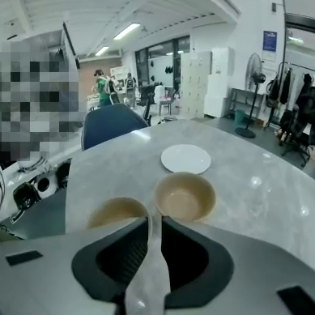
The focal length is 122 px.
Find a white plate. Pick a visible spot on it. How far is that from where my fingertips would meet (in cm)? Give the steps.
Where the fingertips would meet: pixel (146, 215), depth ≈ 10.7 cm
White plate: pixel (186, 158), depth ≈ 37.3 cm
Forward = object depth − fingertip depth = 37.3 − 10.7 = 26.6 cm
Right of the fingertips ≈ 10.7 cm
Down from the fingertips ≈ -5.0 cm
Straight-line distance = √(forward² + right² + down²) = √(26.6² + 10.7² + (-5.0)²) = 29.1 cm
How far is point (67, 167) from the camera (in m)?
1.437
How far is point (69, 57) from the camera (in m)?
0.763
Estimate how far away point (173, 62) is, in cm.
375.6
